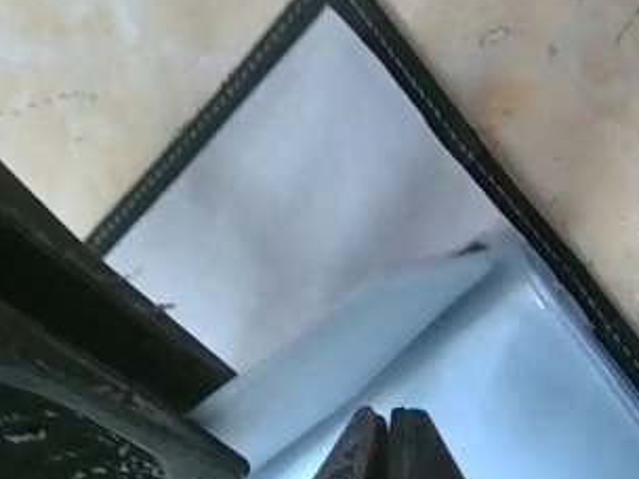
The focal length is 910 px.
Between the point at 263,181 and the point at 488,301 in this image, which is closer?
the point at 488,301

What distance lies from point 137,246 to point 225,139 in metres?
0.040

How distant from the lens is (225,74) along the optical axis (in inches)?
8.95

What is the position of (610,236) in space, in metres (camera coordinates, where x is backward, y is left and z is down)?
(-0.177, -0.058, -0.001)

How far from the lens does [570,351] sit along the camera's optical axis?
181mm

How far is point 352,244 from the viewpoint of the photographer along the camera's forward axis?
0.209 metres

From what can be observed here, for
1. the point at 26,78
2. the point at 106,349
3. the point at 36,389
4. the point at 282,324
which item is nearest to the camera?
the point at 36,389

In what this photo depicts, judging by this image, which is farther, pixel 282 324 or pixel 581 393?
pixel 282 324

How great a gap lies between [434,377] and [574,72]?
0.232 feet

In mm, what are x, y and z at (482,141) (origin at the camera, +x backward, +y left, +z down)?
(-192, -35, -21)

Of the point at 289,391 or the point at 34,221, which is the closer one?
the point at 34,221

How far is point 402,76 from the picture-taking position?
0.661ft

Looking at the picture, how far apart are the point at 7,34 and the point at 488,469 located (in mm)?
179

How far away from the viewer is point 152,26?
0.787 ft

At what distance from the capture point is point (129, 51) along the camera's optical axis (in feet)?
0.801

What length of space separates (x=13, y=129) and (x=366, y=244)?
0.118 metres

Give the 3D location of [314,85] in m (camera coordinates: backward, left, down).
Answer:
(-0.214, 0.001, -0.035)

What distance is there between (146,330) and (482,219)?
77 millimetres

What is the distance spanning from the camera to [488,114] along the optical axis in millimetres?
191

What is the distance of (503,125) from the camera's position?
0.621 feet

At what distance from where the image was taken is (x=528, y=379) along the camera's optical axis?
7.31 inches

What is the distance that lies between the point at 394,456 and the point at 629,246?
83 mm

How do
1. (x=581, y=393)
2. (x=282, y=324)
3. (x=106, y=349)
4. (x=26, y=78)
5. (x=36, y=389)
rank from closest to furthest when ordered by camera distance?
(x=36, y=389) → (x=106, y=349) → (x=581, y=393) → (x=282, y=324) → (x=26, y=78)
